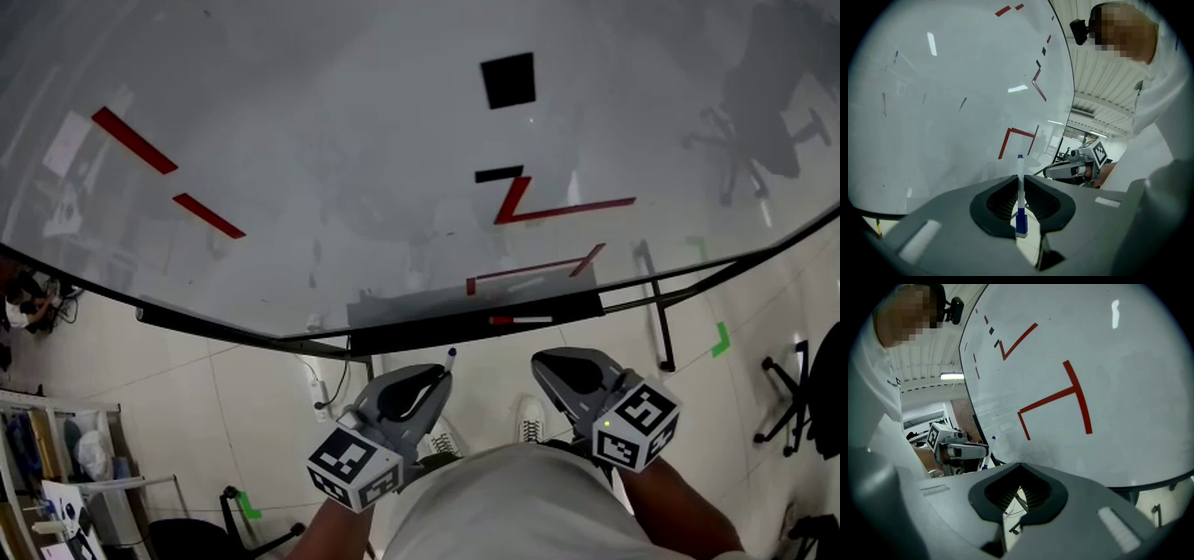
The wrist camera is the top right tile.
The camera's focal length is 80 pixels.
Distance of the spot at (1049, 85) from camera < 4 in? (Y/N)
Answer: N
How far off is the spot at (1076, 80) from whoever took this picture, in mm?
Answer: 1833 mm
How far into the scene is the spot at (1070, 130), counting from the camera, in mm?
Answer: 4743 mm
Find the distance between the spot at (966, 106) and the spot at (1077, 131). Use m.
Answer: 5.847 m
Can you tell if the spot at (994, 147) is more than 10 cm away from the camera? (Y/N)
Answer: Y
